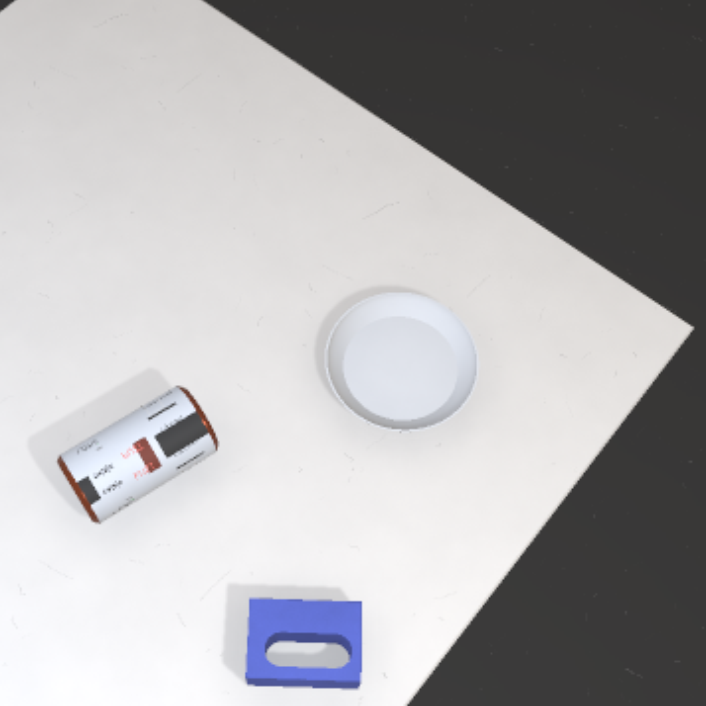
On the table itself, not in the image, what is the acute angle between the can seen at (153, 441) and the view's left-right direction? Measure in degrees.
35 deg.
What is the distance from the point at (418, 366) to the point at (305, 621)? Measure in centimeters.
26.0cm.
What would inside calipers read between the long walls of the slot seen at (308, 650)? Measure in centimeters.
2.6cm.
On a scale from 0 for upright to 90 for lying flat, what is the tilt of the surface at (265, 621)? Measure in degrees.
89 deg.
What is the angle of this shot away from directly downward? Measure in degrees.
26 deg.
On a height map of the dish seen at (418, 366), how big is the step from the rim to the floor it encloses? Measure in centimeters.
1.6cm.
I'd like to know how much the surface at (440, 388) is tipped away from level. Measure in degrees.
1 deg.
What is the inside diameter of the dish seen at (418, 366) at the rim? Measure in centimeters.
13.4cm.
